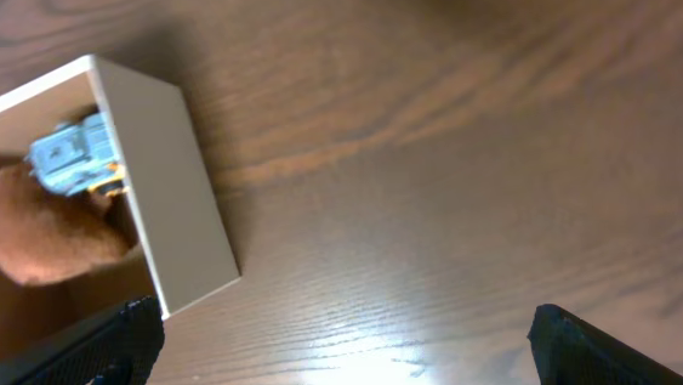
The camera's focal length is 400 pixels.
<question>Is the distance from the camera to pixel (x=43, y=100) smaller than the distance from the camera to pixel (x=243, y=374)? Answer yes or no.</question>
<answer>yes</answer>
<question>What's the straight distance from pixel (x=528, y=79) over to pixel (x=667, y=313)? Roughly is fine. Tell me briefly.</question>
<answer>Around 199 millimetres.</answer>
<question>camera to pixel (x=591, y=276) distance pls
Roughly is fine. Tell me briefly.</question>
<answer>Around 293 millimetres.</answer>
<question>How far does pixel (x=465, y=157) lie from the point of view of this shot? Roughly is fine. Tell me briefly.</question>
<answer>Somewhere near 310 millimetres.</answer>
<question>Tell me the distance from the camera to pixel (x=667, y=313). Roughly is fine. Tell me briefly.</question>
<answer>It's about 283 millimetres away.</answer>
<question>If I'm looking through this camera, how far away is pixel (x=528, y=79)? Roughly is fine. Tell me briefly.</question>
<answer>Close to 299 millimetres.</answer>
<question>Where along the depth axis is pixel (x=152, y=170), counting from the camera? Roughly is fine. Tell me briefly.</question>
<answer>The camera is 280 millimetres from pixel (x=152, y=170).</answer>
